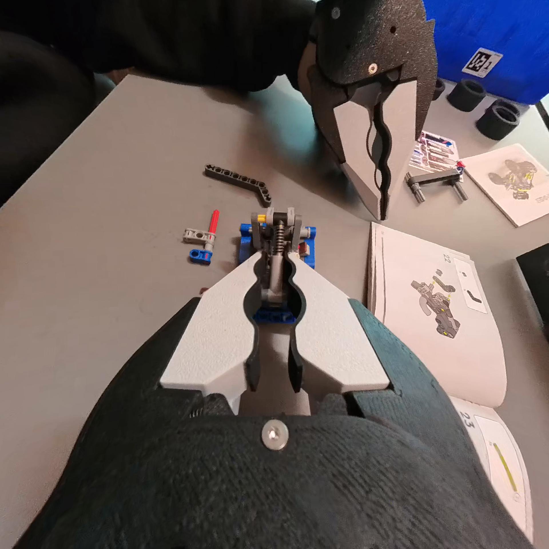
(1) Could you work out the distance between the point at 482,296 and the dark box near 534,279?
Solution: 64mm.
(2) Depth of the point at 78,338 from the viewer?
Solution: 138mm.
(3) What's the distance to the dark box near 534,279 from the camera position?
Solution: 213mm.
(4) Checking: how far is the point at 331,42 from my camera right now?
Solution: 162mm.
